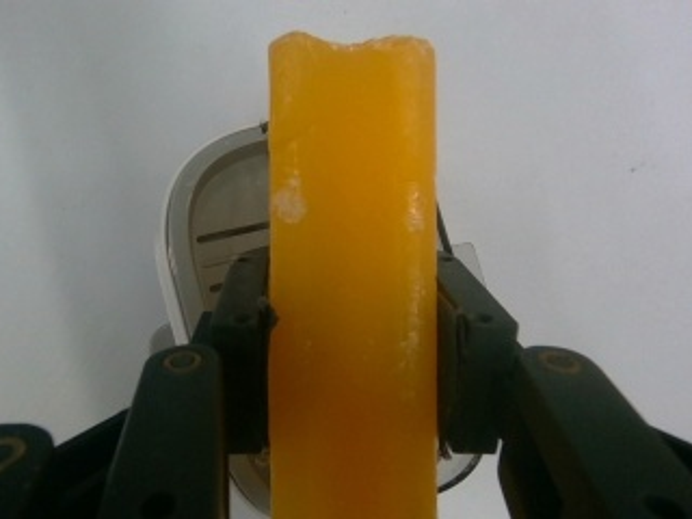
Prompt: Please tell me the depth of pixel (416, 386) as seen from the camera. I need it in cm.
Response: 8.0 centimetres

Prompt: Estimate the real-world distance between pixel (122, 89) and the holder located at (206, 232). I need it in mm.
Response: 89 millimetres

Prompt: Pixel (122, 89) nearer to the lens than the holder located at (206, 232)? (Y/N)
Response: N

